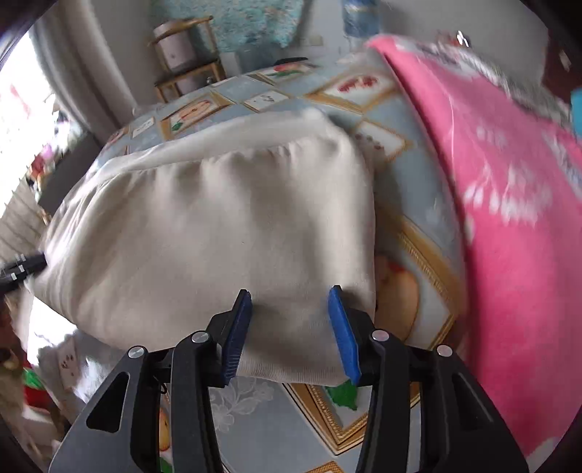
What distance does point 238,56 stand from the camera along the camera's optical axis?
3.857ft

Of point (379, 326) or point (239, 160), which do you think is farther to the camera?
point (239, 160)

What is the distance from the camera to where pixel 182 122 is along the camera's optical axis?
341 millimetres

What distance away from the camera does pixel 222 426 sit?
0.112m

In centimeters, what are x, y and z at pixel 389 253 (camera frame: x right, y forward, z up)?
(6.8, 14.0, -0.9)

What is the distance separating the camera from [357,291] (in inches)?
4.64

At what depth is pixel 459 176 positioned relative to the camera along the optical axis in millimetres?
171

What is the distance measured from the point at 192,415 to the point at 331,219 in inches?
5.18

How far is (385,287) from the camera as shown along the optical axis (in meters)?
0.130

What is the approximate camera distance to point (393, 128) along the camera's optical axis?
7.82 inches

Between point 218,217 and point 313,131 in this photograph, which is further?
point 313,131

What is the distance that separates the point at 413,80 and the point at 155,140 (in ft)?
1.546

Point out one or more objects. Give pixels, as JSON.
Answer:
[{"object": "wooden shelf", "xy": [182, 54]}, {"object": "pink blanket", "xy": [509, 218]}]

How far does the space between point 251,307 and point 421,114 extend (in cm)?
31.6

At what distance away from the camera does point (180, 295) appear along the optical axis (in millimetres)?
136

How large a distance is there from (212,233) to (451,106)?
13.25 inches

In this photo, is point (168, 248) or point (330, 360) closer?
point (330, 360)

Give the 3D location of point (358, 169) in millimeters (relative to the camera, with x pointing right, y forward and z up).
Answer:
(52, 156, 54)
